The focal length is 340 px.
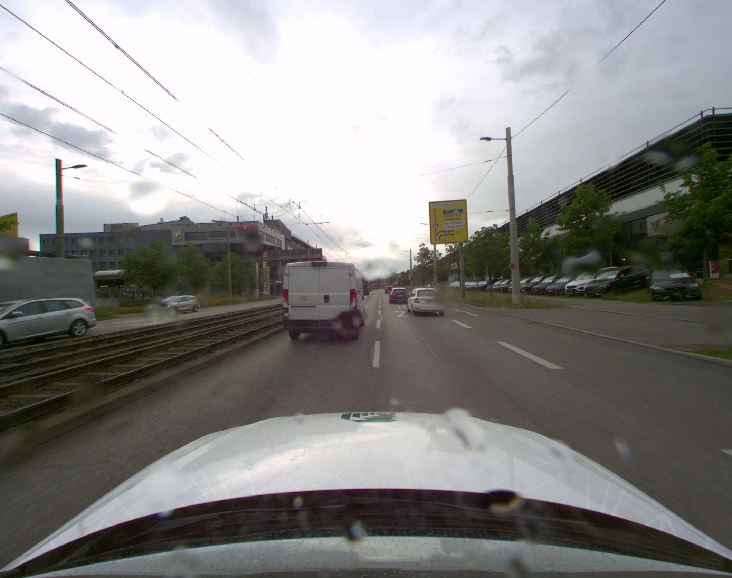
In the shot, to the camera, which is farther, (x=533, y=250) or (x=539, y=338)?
(x=533, y=250)

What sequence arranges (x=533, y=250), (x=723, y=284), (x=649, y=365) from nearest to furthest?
(x=649, y=365)
(x=723, y=284)
(x=533, y=250)

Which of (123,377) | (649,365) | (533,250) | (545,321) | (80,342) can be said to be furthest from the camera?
(533,250)

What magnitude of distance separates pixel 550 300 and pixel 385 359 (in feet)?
62.4

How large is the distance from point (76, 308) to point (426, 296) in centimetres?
1433

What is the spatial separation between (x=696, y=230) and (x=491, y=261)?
10790 millimetres

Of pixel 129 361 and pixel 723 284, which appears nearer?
pixel 129 361

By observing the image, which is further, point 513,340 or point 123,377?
point 513,340

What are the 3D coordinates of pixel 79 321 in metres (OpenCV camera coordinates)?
(-10.46, 1.16, 12.14)

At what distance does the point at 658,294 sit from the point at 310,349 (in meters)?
18.6

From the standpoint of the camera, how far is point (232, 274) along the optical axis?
54.0m

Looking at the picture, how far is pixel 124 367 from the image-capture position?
22.6ft

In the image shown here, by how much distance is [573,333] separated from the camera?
10407mm

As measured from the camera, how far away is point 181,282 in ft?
126

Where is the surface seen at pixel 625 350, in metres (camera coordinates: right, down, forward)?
(5.85, 1.38, 7.62)

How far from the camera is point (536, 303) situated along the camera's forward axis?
19.2 metres

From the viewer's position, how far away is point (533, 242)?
37.0 m

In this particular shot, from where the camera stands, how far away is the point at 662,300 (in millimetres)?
16976

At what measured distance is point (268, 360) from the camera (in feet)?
22.8

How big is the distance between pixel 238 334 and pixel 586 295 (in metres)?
22.0

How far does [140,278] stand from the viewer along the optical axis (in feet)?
112

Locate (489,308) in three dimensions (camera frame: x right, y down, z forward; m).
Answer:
(7.56, 1.16, 20.67)

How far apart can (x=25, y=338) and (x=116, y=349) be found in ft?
15.3
